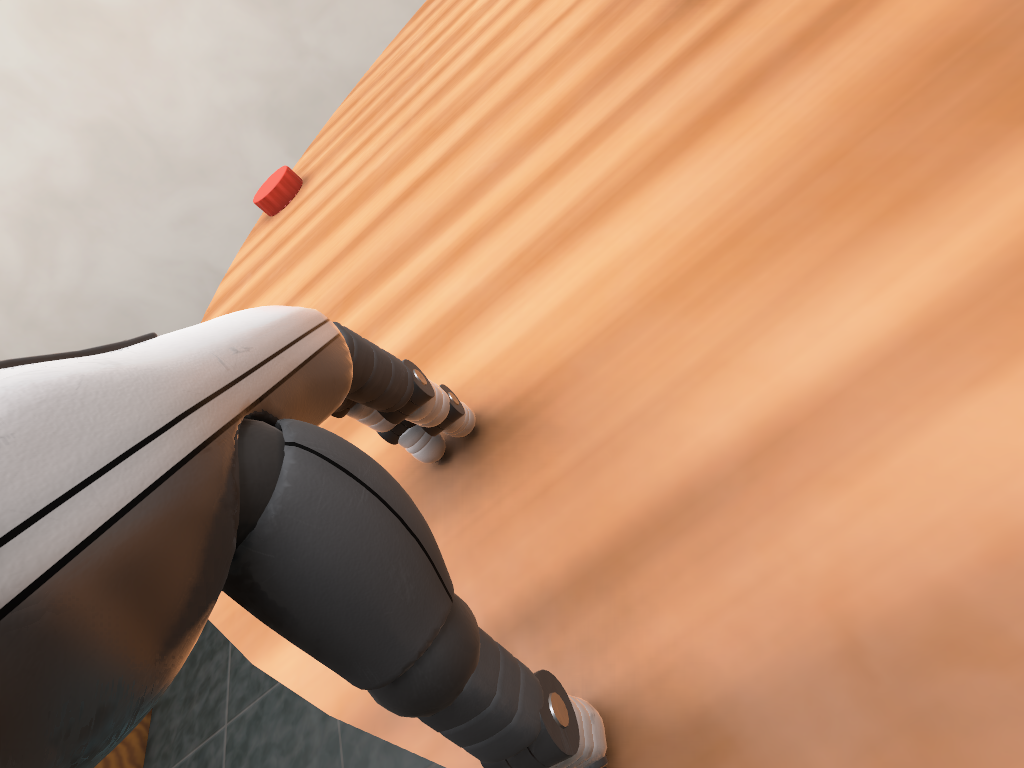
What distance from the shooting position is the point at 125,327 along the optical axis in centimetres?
242.6

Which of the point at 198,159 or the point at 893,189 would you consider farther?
the point at 198,159

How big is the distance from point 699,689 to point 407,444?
12.9cm

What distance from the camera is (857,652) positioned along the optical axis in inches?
4.40

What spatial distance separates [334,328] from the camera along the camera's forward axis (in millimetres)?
128

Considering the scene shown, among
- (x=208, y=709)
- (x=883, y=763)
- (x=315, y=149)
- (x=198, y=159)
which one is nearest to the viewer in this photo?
(x=883, y=763)

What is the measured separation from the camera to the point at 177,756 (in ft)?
4.556

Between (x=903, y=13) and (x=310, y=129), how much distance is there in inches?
96.18

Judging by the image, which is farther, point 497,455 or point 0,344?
point 0,344

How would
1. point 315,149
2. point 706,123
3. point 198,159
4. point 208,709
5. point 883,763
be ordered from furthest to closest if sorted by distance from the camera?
point 198,159, point 208,709, point 315,149, point 706,123, point 883,763

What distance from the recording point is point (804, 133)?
199 mm

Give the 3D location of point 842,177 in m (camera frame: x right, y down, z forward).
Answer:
(0.112, -0.070, 0.178)

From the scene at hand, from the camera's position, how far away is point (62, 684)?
0.049 m

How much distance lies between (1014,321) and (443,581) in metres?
0.147

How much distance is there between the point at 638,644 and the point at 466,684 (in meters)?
0.061

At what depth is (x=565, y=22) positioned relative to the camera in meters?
0.396

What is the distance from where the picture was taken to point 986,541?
0.109 metres

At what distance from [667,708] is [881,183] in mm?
169

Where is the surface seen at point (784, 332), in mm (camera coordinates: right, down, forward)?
(83, -16, 160)

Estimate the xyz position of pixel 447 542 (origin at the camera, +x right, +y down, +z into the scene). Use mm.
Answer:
(-24, 58, 193)

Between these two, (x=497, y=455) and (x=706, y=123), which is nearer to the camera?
(x=497, y=455)

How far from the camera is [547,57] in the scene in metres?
0.381

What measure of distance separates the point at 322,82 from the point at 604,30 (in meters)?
2.213
